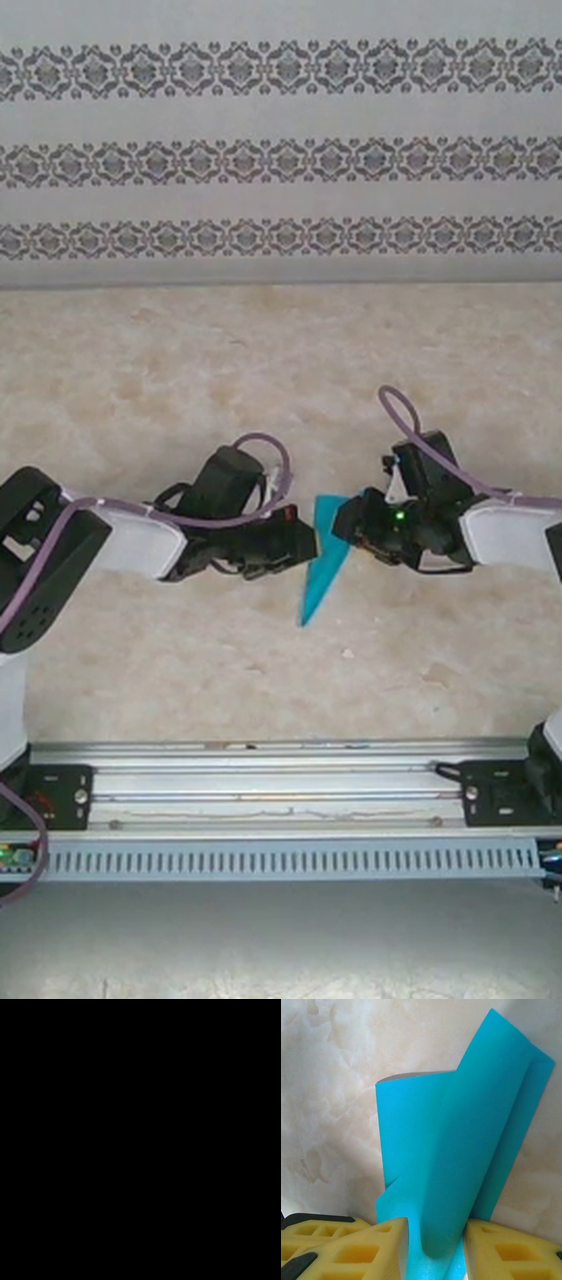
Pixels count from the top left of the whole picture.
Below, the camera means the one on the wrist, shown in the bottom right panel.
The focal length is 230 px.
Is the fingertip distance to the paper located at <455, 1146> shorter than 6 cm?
Yes
